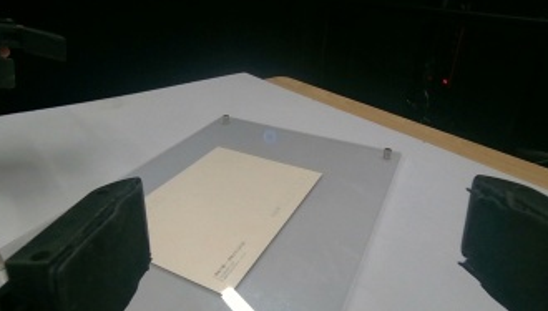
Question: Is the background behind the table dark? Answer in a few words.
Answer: Yes, it is dark.

Question: Does the surface at (386, 286) appear closer to the camera than the surface at (540, 103) in this picture? (yes/no)
Answer: Yes.

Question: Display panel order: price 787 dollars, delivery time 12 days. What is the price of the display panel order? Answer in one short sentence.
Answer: The price is 787 dollars.

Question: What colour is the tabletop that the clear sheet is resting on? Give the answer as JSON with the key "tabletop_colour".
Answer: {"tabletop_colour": "white"}

Question: Tell me how much more distant the surface at (191, 103) is than the surface at (15, 30). Report lengths in inches.
Answer: 7.2 inches.

Question: How far into the scene is the card at (228, 210), counting from the camera? Report lengths in inches.
Answer: 12.6 inches.

Question: What distance separates the surface at (166, 286) from the camera? Report lengths in inches.
Answer: 9.5 inches.

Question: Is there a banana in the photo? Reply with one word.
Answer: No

